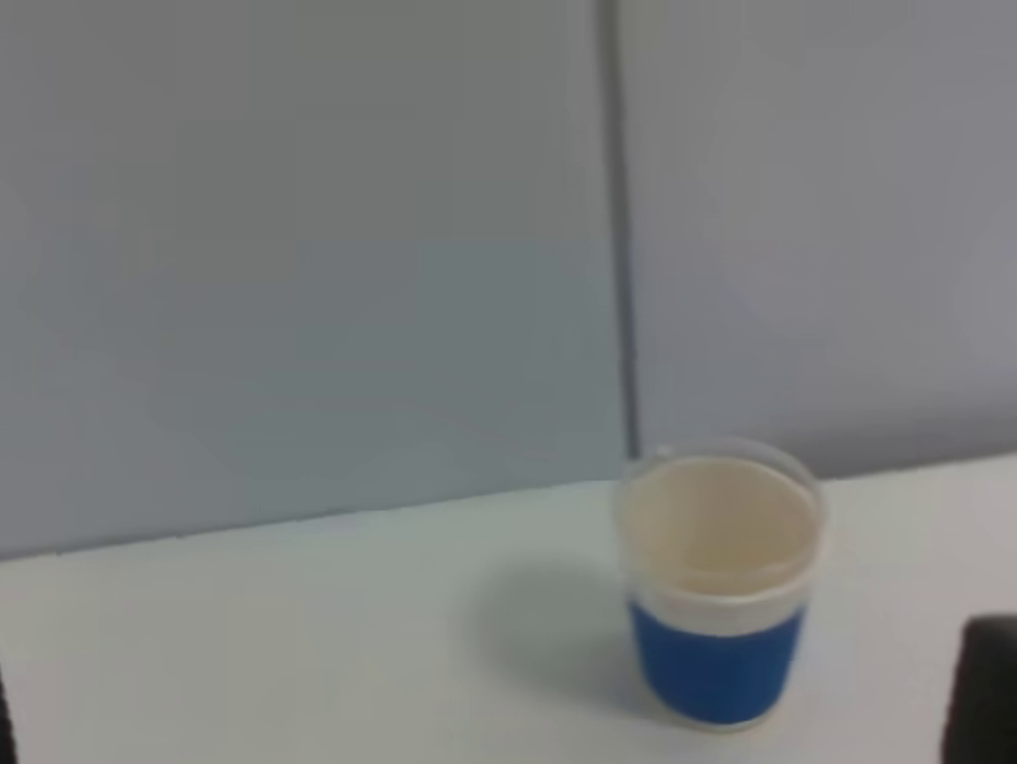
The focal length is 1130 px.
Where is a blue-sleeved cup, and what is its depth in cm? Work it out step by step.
Position in the image: (723, 517)
Opposite edges: (711, 444), (751, 722)
Apparent size = √((751 - 711)² + (722 - 444)²) = 281 px
Physical size ≈ 9.4 cm
Distance = focal length · physical size / apparent size = 1130 · 9.4 / 281 = 37.8 cm
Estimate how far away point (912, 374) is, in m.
0.484
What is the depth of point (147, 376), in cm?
46.7
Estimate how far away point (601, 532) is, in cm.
48.6
